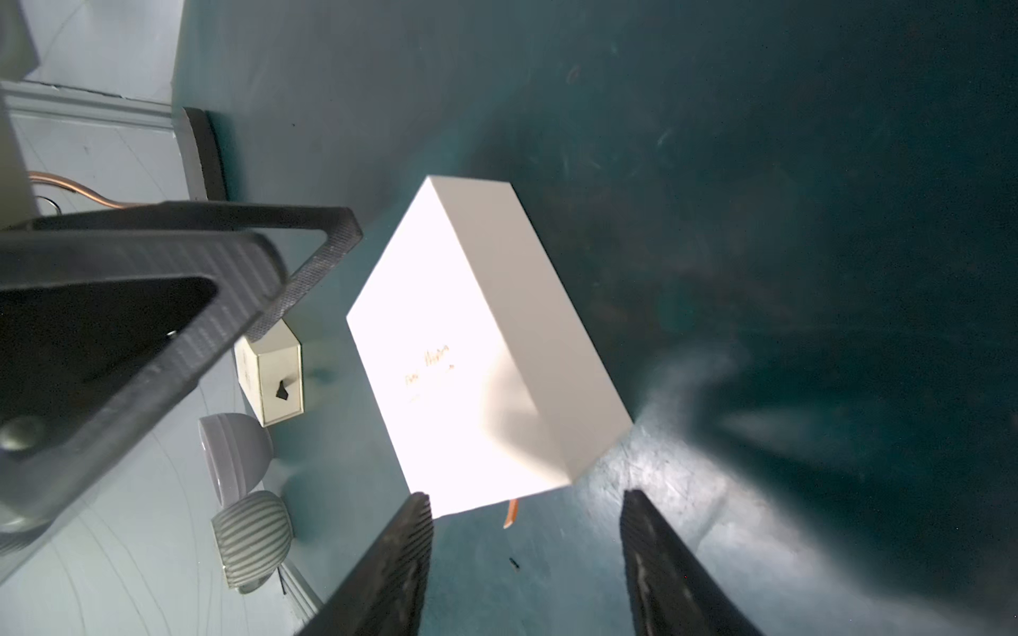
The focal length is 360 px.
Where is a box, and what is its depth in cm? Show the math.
Location: (500, 405)
Edges: (401, 221), (539, 491)
Span in the image = √((539 - 401)² + (491 - 221)²) = 303 px
Physical span ≈ 9.3 cm
Distance from the camera = focal length × physical span / span in the image = 360 × 9.3 / 303 = 11.0 cm
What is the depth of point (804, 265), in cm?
8.3
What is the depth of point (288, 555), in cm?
54.0
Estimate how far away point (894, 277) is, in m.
0.073
